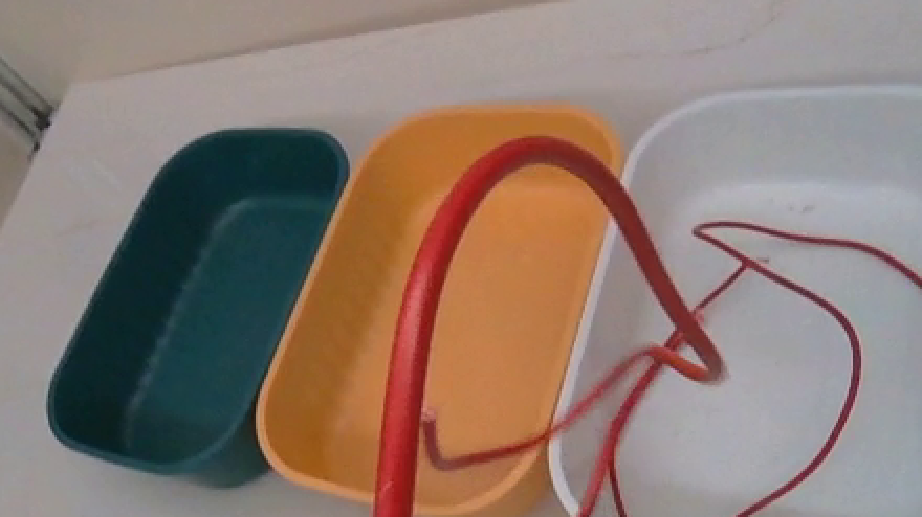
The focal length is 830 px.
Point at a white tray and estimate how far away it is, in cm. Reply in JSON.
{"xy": [897, 168], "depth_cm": 40.8}
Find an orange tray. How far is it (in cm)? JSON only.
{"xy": [520, 277], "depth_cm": 49.4}
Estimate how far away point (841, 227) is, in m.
0.42
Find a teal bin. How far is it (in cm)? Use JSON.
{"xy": [156, 381], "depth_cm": 58.6}
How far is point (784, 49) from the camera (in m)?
0.49
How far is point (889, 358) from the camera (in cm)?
38.6
